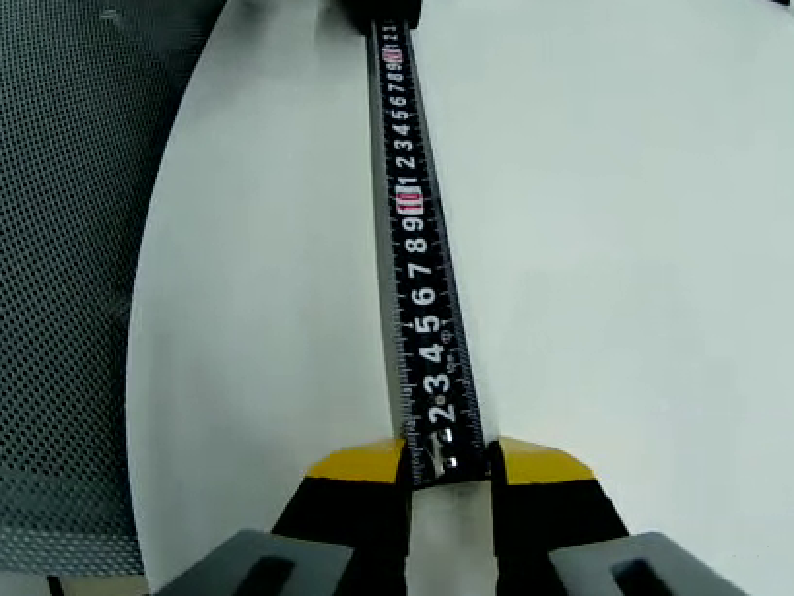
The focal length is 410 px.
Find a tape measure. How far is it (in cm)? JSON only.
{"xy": [443, 430], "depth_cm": 11.1}
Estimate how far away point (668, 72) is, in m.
0.216
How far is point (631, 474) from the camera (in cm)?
11.8
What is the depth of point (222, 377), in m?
0.137
